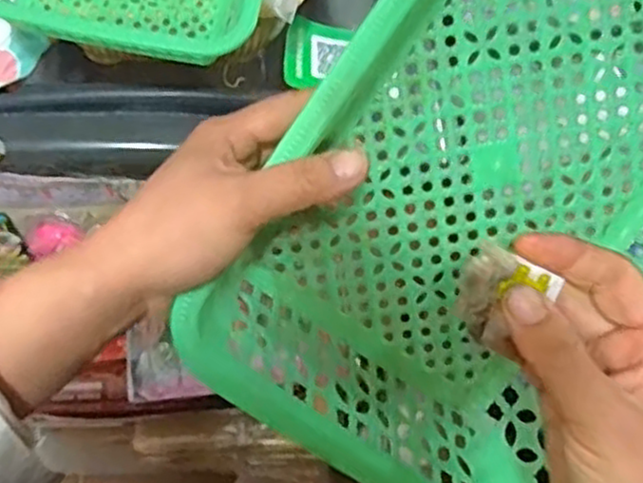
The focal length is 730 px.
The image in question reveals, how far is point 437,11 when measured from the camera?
0.368 metres

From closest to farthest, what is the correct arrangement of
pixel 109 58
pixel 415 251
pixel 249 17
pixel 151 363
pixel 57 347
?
1. pixel 57 347
2. pixel 415 251
3. pixel 249 17
4. pixel 109 58
5. pixel 151 363

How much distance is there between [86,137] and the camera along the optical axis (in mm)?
639

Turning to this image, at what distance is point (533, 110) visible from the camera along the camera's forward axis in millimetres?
397

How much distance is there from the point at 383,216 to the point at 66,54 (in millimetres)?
391

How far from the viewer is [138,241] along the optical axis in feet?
0.979

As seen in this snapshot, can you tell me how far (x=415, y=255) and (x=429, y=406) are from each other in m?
0.088

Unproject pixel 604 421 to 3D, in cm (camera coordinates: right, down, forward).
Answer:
(10.0, 6.2, 28.9)

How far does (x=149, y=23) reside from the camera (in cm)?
55.8

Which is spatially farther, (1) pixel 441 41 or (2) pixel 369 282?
(2) pixel 369 282

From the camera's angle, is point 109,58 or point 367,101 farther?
point 109,58

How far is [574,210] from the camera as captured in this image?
16.40 inches

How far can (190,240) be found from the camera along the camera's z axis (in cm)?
29.6

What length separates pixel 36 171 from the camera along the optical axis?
2.089 feet

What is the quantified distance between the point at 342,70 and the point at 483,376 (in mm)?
222

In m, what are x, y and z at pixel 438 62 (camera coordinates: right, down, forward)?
(0.060, -0.093, 0.378)

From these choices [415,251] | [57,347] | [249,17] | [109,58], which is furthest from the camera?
[109,58]

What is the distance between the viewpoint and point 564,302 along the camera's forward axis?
327 mm

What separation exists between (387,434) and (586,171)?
17.5 centimetres

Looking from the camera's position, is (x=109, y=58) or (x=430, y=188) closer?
(x=430, y=188)

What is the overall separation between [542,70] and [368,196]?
113mm

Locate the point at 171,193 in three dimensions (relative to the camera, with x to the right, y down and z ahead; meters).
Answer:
(-0.063, -0.020, 0.304)

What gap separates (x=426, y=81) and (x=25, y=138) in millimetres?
402
